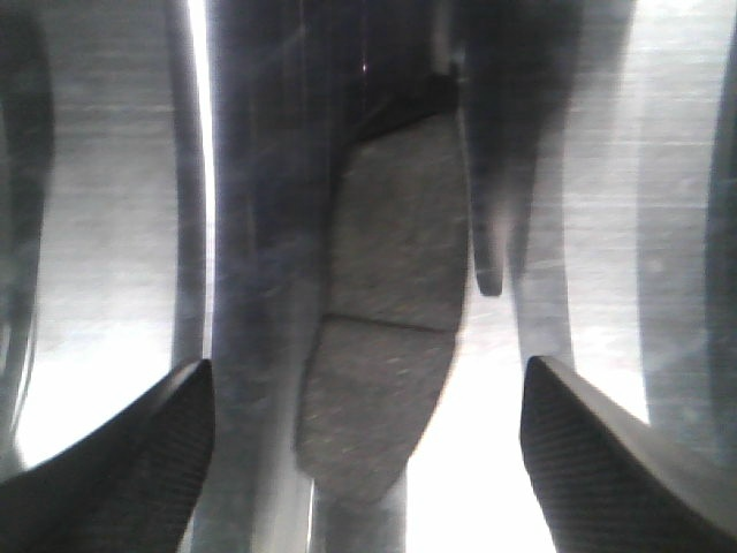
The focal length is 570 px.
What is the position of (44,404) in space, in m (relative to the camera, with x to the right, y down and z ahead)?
(-0.094, 0.043, 0.167)

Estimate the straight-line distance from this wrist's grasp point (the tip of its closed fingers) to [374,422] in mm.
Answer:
34

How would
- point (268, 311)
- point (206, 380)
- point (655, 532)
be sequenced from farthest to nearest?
1. point (268, 311)
2. point (206, 380)
3. point (655, 532)

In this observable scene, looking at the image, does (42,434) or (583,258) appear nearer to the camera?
(583,258)

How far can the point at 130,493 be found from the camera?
8.1cm

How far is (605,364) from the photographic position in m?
0.156

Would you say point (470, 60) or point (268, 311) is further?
point (268, 311)

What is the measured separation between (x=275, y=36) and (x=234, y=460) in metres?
0.120

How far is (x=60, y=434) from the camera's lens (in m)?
0.170

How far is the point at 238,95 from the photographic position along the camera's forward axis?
13.9 cm

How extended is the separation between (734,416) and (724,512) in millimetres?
114

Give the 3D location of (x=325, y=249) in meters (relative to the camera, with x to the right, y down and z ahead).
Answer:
(-0.011, -0.002, 0.147)

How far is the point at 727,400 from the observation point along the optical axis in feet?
0.523

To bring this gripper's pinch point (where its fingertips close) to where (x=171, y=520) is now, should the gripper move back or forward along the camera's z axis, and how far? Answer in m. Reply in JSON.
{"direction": "back", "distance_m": 0.023}

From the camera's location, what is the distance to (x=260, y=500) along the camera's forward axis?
0.174 metres

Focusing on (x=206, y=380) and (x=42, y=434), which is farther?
(x=42, y=434)

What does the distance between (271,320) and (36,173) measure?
0.232 feet

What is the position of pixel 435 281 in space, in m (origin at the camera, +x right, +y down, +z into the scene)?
(0.017, 0.006, 0.138)

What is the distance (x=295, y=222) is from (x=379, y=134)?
33mm

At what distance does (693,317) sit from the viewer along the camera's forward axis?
0.499ft

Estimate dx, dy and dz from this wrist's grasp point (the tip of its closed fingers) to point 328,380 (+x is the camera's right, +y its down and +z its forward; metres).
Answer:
(-0.010, 0.002, 0.030)

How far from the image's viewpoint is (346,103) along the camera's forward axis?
0.137 meters

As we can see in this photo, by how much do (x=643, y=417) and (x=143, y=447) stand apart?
0.135 metres

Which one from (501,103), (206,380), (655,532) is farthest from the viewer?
(501,103)

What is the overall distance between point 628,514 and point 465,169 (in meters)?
0.084

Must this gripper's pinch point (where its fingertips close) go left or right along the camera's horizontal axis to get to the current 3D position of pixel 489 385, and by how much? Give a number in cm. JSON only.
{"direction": "right", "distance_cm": 3.4}

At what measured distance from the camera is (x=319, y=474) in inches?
6.30
